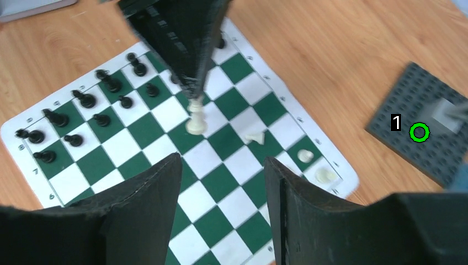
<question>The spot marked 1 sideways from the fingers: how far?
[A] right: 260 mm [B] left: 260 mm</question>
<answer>A</answer>
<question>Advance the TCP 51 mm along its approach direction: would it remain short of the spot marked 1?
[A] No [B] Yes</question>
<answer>B</answer>
